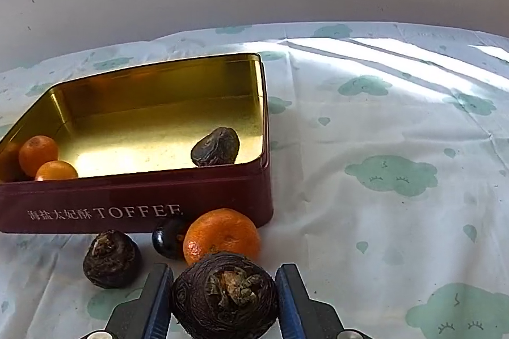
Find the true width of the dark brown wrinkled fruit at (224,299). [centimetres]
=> approx. 3.2cm
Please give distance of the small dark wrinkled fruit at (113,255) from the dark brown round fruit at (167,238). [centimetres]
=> approx. 3.4cm
